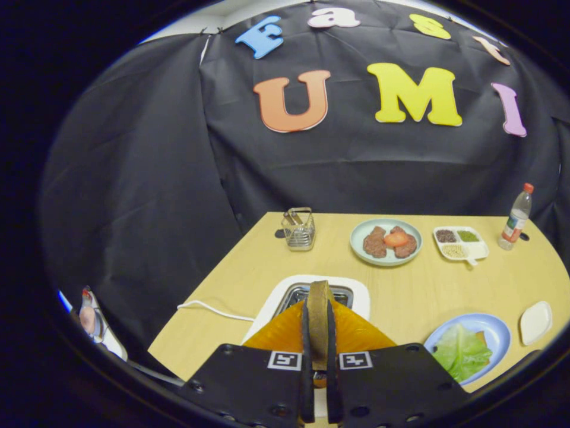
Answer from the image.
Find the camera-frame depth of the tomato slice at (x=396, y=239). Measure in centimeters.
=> 45.3
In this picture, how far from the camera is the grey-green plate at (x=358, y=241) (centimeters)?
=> 51.2
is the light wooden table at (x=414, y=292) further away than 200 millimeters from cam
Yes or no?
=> yes
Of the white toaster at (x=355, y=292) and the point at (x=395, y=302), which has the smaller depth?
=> white toaster at (x=355, y=292)
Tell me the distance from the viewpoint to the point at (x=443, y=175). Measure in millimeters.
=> 536
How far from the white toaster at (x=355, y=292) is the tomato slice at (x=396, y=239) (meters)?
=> 0.345
